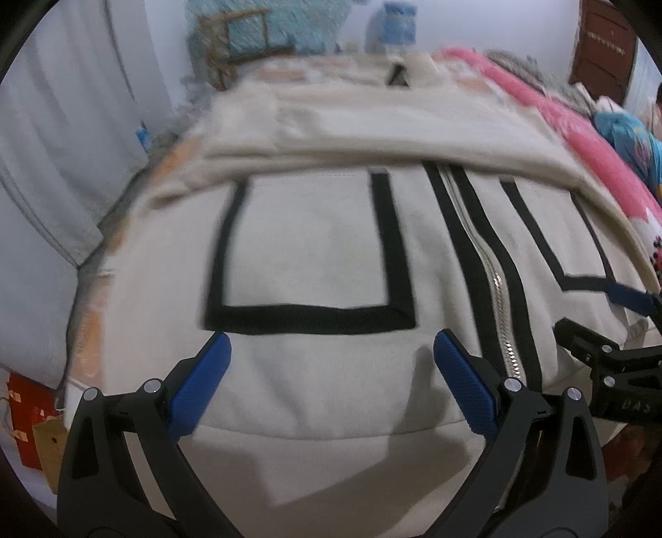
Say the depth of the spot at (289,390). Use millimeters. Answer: 107 mm.
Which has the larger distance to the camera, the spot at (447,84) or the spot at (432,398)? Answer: The spot at (447,84).
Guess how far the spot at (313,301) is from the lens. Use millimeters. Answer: 131 mm.
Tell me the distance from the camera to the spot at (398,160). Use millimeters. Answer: 199 mm.
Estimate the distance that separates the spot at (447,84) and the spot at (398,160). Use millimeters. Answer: 254 mm.
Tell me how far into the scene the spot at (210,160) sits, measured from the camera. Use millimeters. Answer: 190 mm.
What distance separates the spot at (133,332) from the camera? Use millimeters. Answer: 121 mm.
